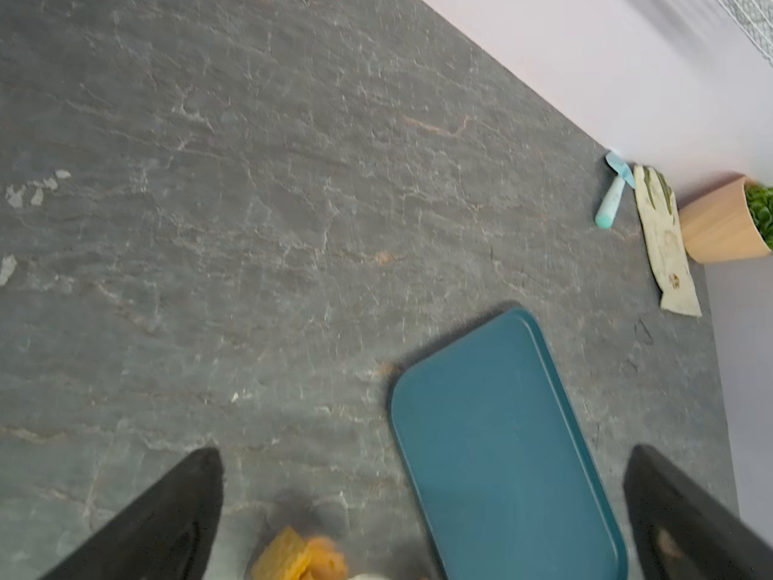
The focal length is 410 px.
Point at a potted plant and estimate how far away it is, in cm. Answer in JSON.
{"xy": [745, 221], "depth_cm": 66.5}
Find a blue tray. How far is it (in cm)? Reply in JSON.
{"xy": [503, 474], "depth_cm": 40.1}
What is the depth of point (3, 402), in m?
0.236
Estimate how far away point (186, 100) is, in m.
0.343
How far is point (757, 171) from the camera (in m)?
0.709
